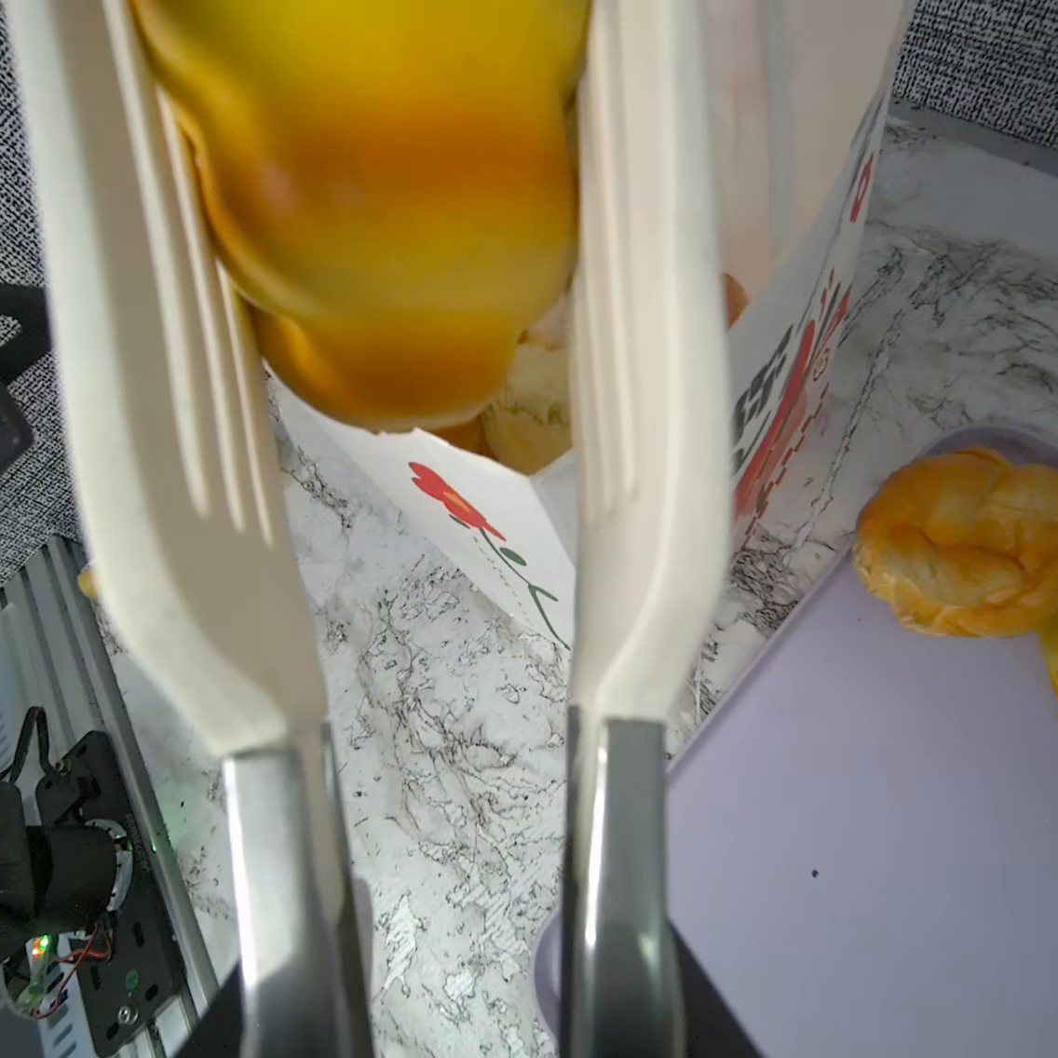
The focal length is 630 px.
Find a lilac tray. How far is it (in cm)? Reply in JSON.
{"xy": [986, 921], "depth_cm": 27.5}
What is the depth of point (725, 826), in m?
0.324
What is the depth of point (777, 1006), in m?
0.291
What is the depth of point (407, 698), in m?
0.422
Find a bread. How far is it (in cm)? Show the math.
Pixel: (968, 525)
Opposite edges: (960, 635), (969, 449)
Size in the image = sqrt((969 - 960)^2 + (635 - 449)^2) = 186 px
True size ≈ 8.2 cm
Depth = focal length * true size / size in the image = 630 * 8.2 / 186 = 27.8 cm
